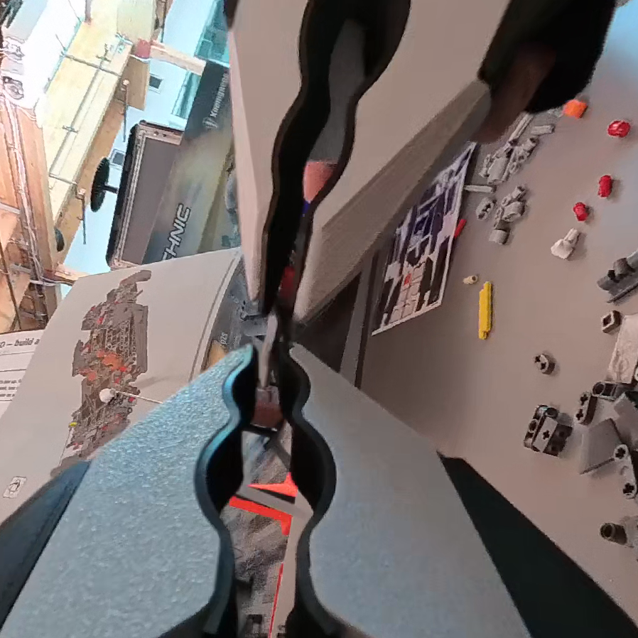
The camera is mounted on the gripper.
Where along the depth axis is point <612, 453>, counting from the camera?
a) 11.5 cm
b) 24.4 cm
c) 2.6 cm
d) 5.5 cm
b)
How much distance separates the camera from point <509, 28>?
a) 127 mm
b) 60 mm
a)
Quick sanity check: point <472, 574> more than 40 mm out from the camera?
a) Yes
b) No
a)
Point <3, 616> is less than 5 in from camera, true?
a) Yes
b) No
a)
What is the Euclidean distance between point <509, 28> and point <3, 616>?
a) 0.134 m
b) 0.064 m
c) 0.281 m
a)
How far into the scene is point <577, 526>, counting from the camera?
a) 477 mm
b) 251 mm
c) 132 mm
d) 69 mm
b)
